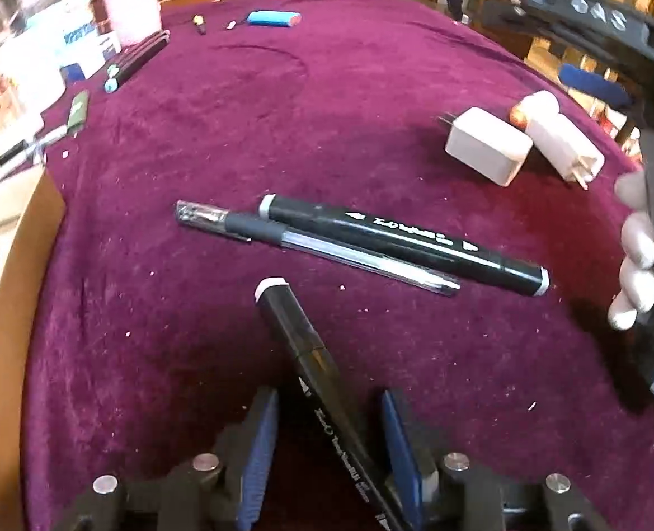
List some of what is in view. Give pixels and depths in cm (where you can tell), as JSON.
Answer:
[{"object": "wooden tray", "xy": [18, 287]}, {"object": "clear pen", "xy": [315, 243]}, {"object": "black marker", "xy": [312, 360], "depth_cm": 12.2}]

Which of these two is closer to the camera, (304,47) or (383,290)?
(383,290)

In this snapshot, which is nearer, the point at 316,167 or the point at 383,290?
the point at 383,290

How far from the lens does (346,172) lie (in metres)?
0.197

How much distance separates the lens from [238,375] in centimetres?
12.7

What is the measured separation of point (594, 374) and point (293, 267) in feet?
0.534

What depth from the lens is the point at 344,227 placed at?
159 mm

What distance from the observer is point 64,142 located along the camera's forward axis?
228mm

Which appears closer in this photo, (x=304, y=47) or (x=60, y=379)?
(x=60, y=379)

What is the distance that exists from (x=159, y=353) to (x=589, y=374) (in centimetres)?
20.4

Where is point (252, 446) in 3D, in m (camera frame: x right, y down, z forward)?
(-0.020, 0.047, 0.080)

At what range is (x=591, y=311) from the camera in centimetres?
15.0

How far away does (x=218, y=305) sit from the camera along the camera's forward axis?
144 mm

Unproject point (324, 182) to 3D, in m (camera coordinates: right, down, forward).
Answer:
(-0.002, -0.047, 0.191)

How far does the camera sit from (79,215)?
6.88 inches

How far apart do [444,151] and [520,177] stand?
57 mm

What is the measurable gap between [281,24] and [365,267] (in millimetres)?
400

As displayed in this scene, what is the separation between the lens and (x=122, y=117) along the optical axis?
0.242m
